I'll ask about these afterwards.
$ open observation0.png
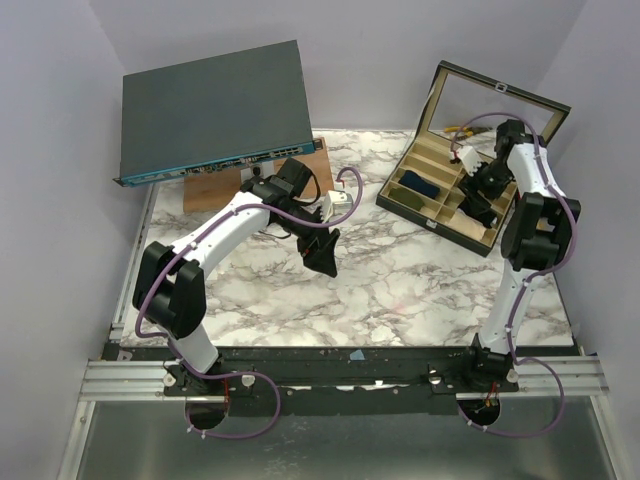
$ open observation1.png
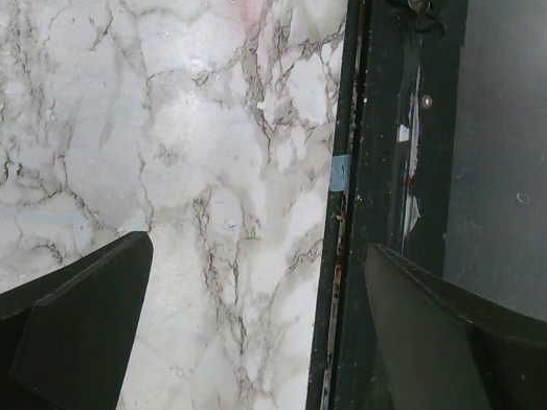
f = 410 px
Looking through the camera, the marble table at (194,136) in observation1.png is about 0.29 m away.
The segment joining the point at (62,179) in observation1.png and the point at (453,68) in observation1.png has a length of 0.38 m.
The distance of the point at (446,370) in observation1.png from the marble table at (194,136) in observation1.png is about 0.24 m.
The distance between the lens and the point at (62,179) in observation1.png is 0.25 m.
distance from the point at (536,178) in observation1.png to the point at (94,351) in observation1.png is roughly 0.55 m
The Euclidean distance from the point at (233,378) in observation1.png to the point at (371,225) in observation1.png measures 0.18 m.
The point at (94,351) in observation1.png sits 0.10 m from the camera.
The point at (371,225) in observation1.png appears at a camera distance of 0.38 m.
